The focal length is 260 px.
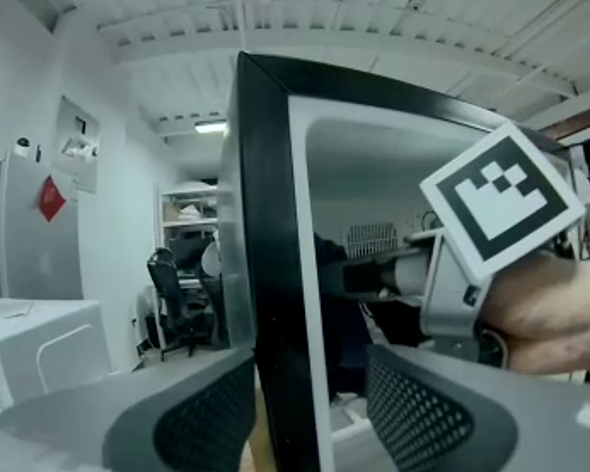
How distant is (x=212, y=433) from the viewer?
8.0cm

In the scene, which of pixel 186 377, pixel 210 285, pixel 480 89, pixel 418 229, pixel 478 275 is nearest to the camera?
pixel 186 377

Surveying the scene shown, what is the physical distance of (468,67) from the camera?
2054mm

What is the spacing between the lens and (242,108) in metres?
0.098

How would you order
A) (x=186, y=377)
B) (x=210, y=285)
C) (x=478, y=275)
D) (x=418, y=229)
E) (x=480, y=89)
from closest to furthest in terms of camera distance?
(x=186, y=377) < (x=478, y=275) < (x=418, y=229) < (x=210, y=285) < (x=480, y=89)

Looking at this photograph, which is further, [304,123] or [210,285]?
[210,285]

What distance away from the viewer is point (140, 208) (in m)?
2.739

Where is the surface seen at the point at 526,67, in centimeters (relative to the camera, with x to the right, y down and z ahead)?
(275.0, -198.7, 202.4)

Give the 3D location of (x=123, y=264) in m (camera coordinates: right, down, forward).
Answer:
(-1.651, 0.296, 2.247)

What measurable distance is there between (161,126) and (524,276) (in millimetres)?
4108

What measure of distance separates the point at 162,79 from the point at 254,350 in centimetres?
321.9

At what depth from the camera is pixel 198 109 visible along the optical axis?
3.172 metres

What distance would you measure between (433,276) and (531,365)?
0.077 metres

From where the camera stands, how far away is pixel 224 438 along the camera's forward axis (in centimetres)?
8.7

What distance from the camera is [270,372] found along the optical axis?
0.099 metres

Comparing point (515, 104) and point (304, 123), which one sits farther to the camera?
point (515, 104)

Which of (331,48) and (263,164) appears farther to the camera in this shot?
(331,48)

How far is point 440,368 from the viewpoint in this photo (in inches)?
3.09

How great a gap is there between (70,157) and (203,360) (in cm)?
212.4

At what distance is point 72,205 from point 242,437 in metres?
1.497

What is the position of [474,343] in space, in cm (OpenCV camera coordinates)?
(9.3, 5.8, 11.3)

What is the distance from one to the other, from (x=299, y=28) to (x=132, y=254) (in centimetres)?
274.3

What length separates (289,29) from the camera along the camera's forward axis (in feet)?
6.091
